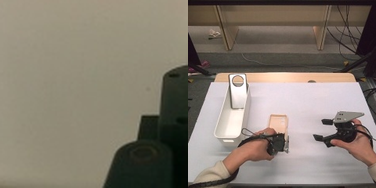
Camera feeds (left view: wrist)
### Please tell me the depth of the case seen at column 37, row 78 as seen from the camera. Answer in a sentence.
The case seen at column 37, row 78 is at a depth of 13.7 centimetres.

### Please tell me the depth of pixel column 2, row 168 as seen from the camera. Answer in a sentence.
Pixel column 2, row 168 is at a depth of 15.4 centimetres.

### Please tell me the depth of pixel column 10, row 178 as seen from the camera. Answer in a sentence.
Pixel column 10, row 178 is at a depth of 15.4 centimetres.

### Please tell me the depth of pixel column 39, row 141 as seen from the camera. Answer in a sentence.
Pixel column 39, row 141 is at a depth of 14.4 centimetres.

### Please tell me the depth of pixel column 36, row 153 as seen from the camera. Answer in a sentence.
Pixel column 36, row 153 is at a depth of 14.6 centimetres.

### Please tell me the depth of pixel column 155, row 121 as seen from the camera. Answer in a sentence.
Pixel column 155, row 121 is at a depth of 8.7 centimetres.

